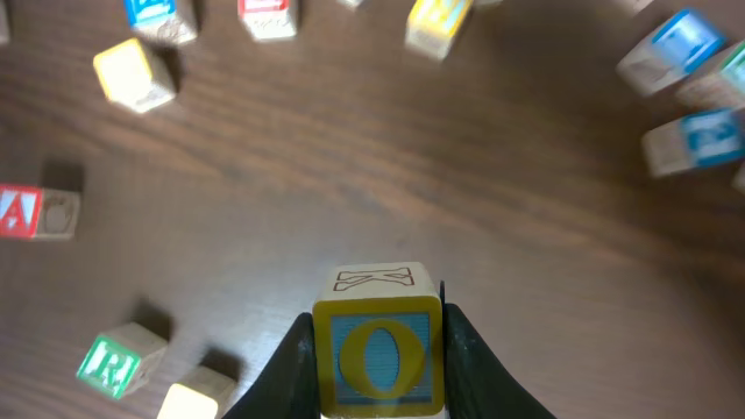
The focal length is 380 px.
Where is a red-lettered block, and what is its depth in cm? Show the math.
Pixel: (40, 211)
Edge pixels: (36, 238), (40, 189)
Size in pixels = sqrt((40 - 36)^2 + (238 - 189)^2) = 49 px
Actual size ≈ 3.0 cm
Distance = focal length * actual size / size in pixels = 380 * 3.0 / 49 = 23.3 cm
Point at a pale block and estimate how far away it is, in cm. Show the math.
Pixel: (128, 349)
Edge pixels: (94, 343), (151, 376)
Size in pixels = sqrt((151 - 94)^2 + (376 - 343)^2) = 66 px
Actual size ≈ 4.0 cm
Distance = focal length * actual size / size in pixels = 380 * 4.0 / 66 = 23.0 cm
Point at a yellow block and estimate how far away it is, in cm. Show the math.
Pixel: (433, 18)
Edge pixels: (409, 18), (463, 18)
Size in pixels = 463 - 409 = 54 px
Actual size ≈ 3.3 cm
Distance = focal length * actual size / size in pixels = 380 * 3.3 / 54 = 23.2 cm
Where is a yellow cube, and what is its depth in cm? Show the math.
Pixel: (135, 80)
Edge pixels: (104, 91), (163, 63)
Size in pixels = sqrt((163 - 104)^2 + (91 - 63)^2) = 65 px
Actual size ≈ 4.0 cm
Distance = focal length * actual size / size in pixels = 380 * 4.0 / 65 = 23.4 cm
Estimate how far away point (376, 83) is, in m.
0.256
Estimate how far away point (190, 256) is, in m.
0.253
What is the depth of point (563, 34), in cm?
25.3
